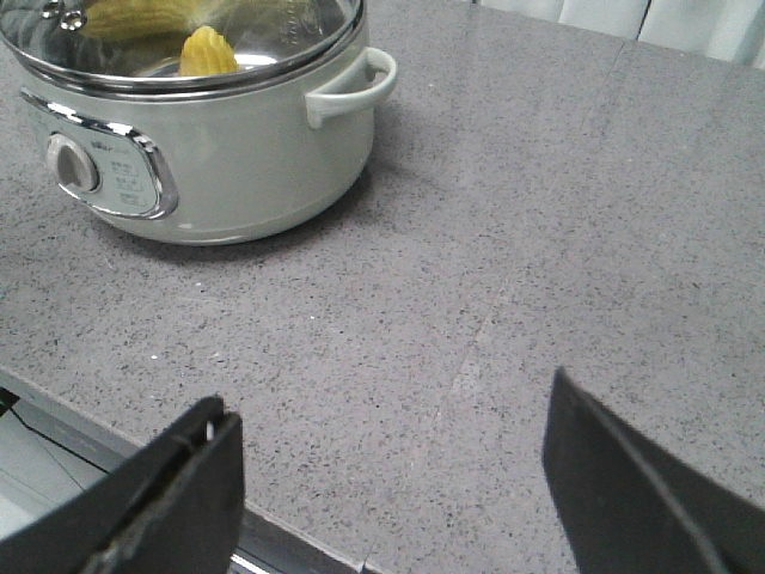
Measured along the approach axis, the fingertips are short of the corn near (208, 54) by 38.3cm.
The remaining forward travel before the fingers are even with the knob is 26.9cm.
The lateral and vertical move bringing the gripper in line with the corn near (208, 54) is 13.6cm to the left and 6.8cm up.
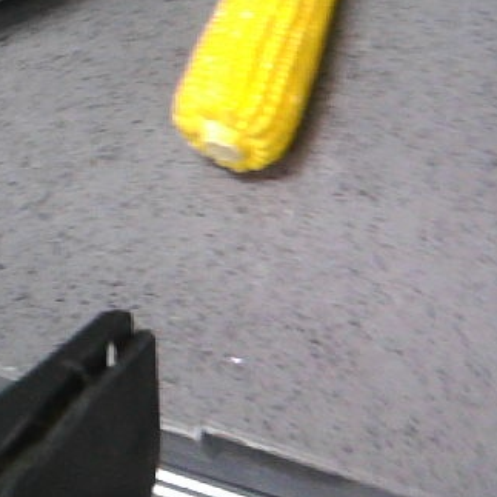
Measured along the approach axis, the fingertips are short of the corn by 19.7cm.
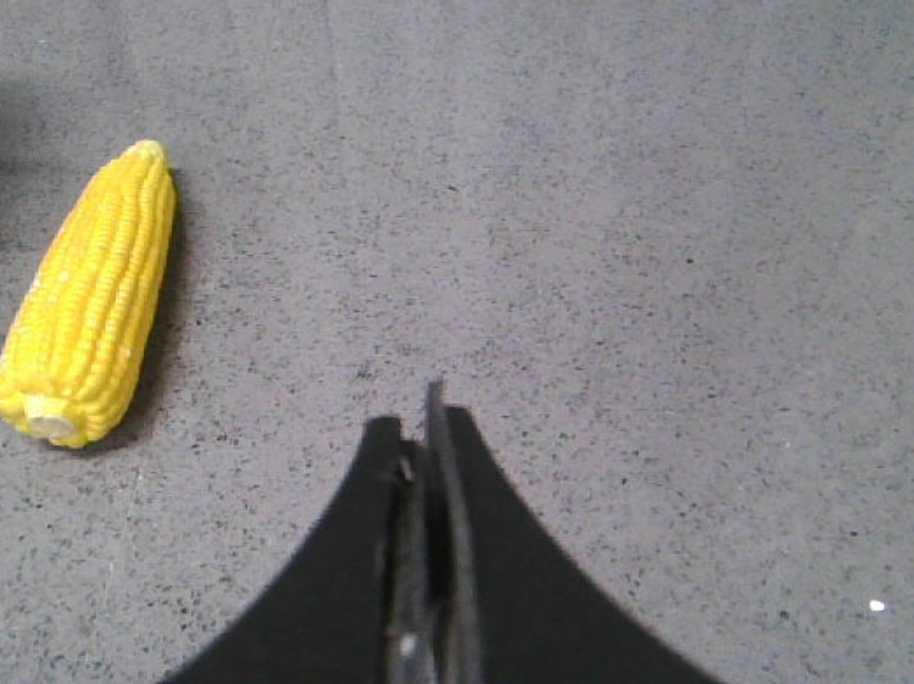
Measured along the approach axis, the fingertips are short of the corn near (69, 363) by 18.6cm.
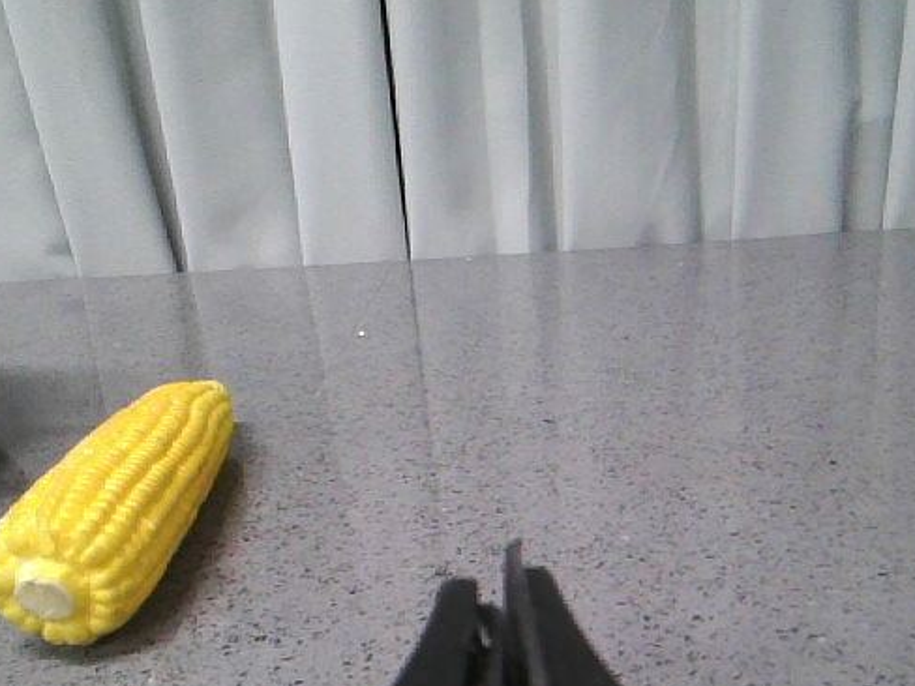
Measured along the approach axis, the fingertips are short of the corn by 14.5cm.
